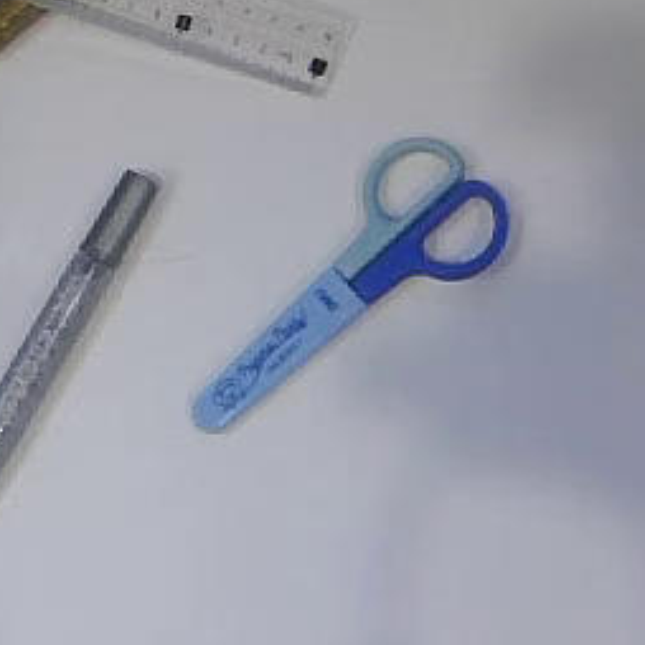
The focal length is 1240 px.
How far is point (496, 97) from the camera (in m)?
0.409
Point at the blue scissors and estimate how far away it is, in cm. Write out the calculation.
Pixel: (384, 257)
Edges: (213, 431), (463, 181)
Size in the image = √((463 - 213)² + (431 - 181)²) = 354 px
Real size ≈ 11.5 cm
Distance = focal length · real size / size in the image = 1240 · 11.5 / 354 = 40.3 cm
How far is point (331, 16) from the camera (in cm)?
42.7
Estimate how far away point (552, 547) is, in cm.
38.6
